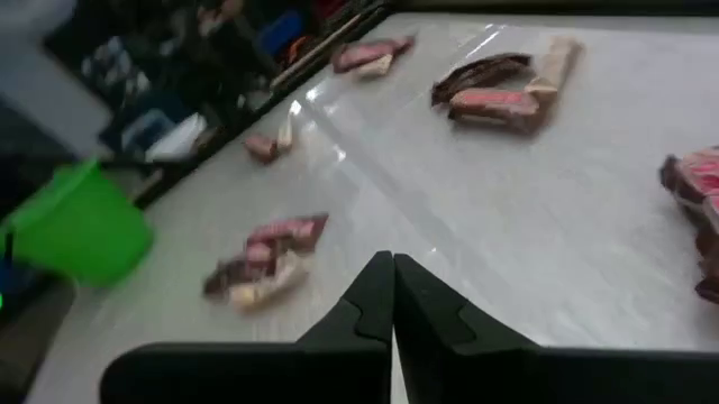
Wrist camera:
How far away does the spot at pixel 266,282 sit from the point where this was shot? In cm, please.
It's 30.5 cm away.
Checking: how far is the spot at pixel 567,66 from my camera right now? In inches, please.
Maybe 12.0 in.
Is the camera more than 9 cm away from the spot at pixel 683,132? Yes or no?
yes
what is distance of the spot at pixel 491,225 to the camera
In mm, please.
Its depth is about 245 mm.
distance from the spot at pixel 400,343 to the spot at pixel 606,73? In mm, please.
Just about 295 mm.
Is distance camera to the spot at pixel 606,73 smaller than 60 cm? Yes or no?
yes
